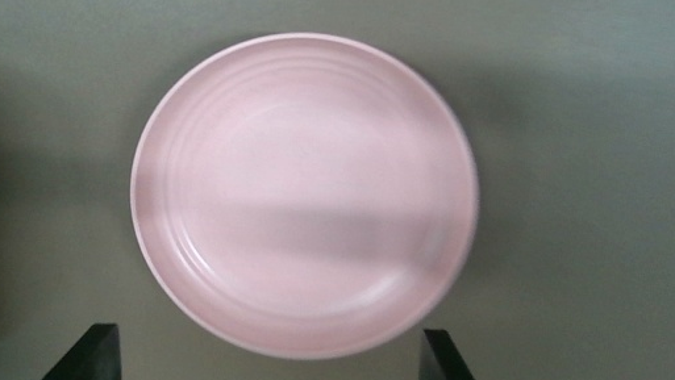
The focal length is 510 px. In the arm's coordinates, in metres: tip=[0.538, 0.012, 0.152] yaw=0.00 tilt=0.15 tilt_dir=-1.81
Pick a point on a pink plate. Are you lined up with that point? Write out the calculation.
Pink plate: at (305, 178)
Where the gripper would land: (295, 204)
Error right in the picture ≈ 0.007 m
Error up in the picture ≈ 0.017 m
Picture right, in the arm's axes = (cos(yaw), sin(yaw)) = (cos(0.00), sin(0.00)) = (1.000, 0.000)
Picture up, in the arm's axes = (-sin(yaw), cos(yaw)) = (0.000, 1.000)
Move = error right × picture right + error up × picture up = 0.007 × (1.000, 0.000) + 0.017 × (0.000, 1.000) = (0.007, 0.017) m
Target = tip + move = (0.538, 0.012) + (0.007, 0.017) = (0.545, 0.029) m
Distance to move = √(0.007² + 0.017²) = 0.018 m
Lined up (within 0.02 m)? 0.018 < 0.02, so yes
